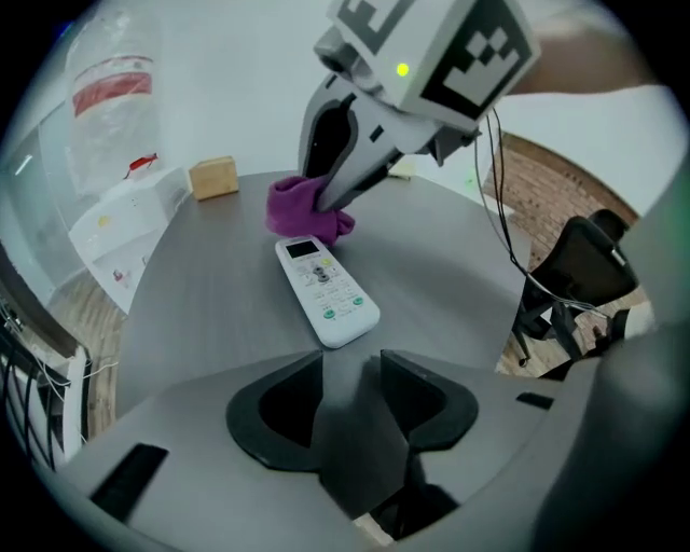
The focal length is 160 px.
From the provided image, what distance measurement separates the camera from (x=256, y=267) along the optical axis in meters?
0.162

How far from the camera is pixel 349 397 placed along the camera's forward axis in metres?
0.087

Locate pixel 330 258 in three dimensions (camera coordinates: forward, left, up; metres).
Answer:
(0.152, 0.017, 0.014)

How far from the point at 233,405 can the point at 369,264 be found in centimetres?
17.0

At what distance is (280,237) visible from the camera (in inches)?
8.21

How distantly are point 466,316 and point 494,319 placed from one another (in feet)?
0.139

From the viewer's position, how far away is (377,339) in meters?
0.119

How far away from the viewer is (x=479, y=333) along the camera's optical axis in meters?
0.128

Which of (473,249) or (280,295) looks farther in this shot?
(473,249)

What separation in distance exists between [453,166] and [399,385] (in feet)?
5.210

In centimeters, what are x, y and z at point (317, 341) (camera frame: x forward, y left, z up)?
(11.3, 2.3, -5.1)

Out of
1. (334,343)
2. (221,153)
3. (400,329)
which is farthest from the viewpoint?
(221,153)

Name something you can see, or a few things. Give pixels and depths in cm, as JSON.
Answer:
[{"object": "white rectangular plastic remote control", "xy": [326, 279], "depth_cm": 13.2}]

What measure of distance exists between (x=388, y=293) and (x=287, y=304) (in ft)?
0.312

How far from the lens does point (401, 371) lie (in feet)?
0.239

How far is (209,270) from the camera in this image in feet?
0.492

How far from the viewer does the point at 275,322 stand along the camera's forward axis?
119 millimetres

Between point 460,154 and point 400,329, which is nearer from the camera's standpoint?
point 400,329
